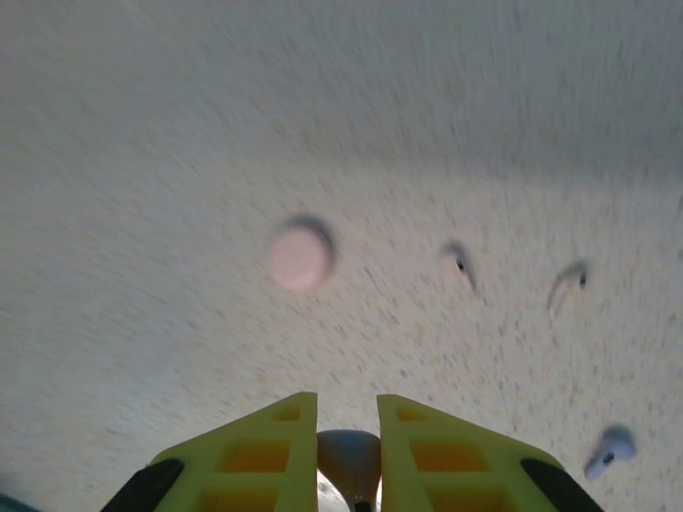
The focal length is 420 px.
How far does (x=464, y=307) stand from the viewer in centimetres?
27.7

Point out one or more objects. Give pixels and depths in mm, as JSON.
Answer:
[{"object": "round pink case", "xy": [300, 257], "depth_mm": 297}]

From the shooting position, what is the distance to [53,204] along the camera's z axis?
16.13 inches

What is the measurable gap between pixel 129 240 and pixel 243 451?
13.90 inches

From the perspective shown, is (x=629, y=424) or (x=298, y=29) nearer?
(x=629, y=424)

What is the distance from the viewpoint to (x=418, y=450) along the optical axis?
7.0cm

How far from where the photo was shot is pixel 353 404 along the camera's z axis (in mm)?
295

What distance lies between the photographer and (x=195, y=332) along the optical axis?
1.124 ft

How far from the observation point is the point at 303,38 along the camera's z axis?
13.24 inches

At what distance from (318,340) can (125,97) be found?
29.7 cm

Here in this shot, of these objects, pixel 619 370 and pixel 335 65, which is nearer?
pixel 619 370

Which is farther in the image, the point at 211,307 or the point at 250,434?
the point at 211,307

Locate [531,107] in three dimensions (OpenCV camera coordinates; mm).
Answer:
(126, -102, 276)

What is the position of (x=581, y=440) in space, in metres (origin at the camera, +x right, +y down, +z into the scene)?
(0.143, 0.108, 0.249)

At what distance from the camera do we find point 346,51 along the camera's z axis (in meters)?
0.323

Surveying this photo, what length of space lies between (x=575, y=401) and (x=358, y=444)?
0.720ft

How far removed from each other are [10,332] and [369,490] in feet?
1.546

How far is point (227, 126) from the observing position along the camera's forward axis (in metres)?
0.352
